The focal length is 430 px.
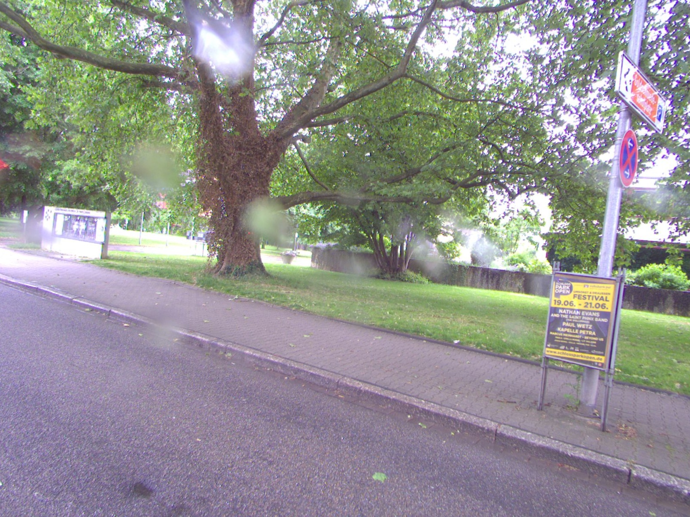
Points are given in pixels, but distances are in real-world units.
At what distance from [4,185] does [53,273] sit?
71.5 feet

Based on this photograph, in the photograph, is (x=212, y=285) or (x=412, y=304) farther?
(x=412, y=304)

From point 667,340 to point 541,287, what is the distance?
13425 mm

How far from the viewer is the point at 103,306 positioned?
8645 mm

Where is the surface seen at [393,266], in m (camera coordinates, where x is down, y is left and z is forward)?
(0.50, -3.08, 26.52)

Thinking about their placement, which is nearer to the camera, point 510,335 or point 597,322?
point 597,322

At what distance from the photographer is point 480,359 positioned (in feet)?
22.1

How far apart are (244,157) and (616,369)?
11885mm

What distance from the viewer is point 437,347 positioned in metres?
7.29

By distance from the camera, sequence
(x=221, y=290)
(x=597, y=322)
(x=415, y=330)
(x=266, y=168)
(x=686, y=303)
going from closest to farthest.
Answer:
(x=597, y=322) → (x=415, y=330) → (x=221, y=290) → (x=266, y=168) → (x=686, y=303)

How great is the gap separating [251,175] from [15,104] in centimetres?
2259

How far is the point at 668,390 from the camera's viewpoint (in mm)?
5627

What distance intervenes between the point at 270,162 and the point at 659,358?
11.6 meters

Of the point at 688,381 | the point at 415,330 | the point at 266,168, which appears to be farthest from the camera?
the point at 266,168

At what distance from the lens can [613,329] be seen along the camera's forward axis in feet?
13.4

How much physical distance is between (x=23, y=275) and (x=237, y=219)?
5615 mm

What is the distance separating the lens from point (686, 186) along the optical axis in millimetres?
5690

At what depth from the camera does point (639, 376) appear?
6.13 metres

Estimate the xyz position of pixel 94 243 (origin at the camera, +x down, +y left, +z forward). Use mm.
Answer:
(-559, 9560, 17061)

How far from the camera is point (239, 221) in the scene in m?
13.6

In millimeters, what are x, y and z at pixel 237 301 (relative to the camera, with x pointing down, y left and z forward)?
(996, 2515, 10248)

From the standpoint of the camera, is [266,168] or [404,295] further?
[404,295]

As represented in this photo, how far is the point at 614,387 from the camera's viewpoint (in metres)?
5.76
